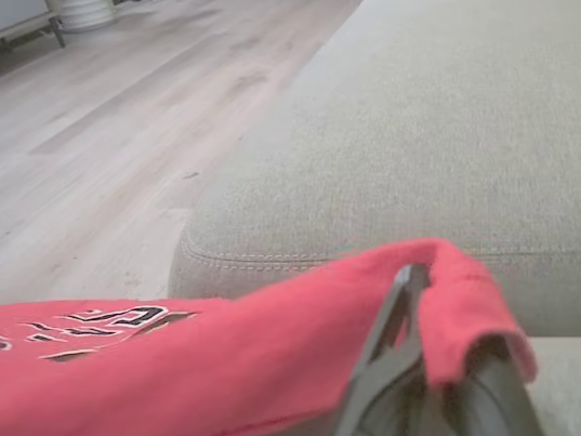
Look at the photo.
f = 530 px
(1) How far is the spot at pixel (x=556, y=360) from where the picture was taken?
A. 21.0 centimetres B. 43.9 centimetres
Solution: A.
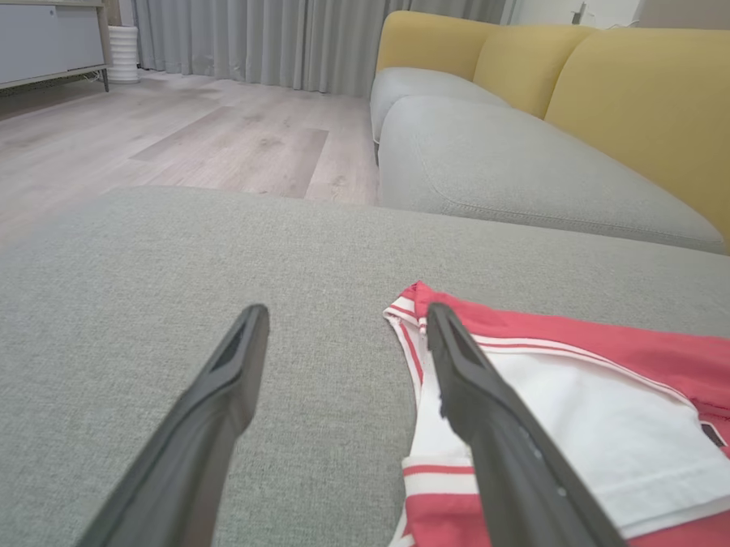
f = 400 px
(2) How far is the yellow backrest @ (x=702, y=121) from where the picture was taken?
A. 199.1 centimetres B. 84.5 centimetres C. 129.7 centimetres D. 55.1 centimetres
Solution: B.
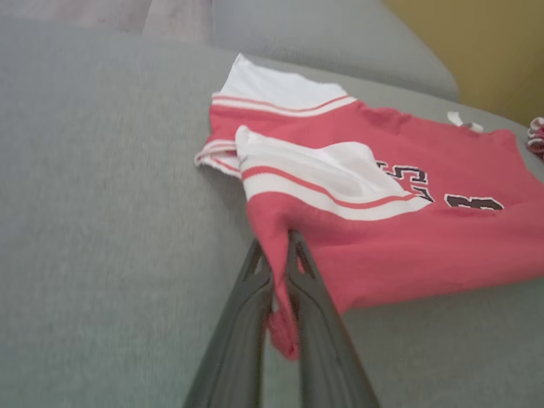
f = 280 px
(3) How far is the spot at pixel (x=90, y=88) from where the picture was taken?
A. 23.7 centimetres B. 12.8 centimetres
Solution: A.
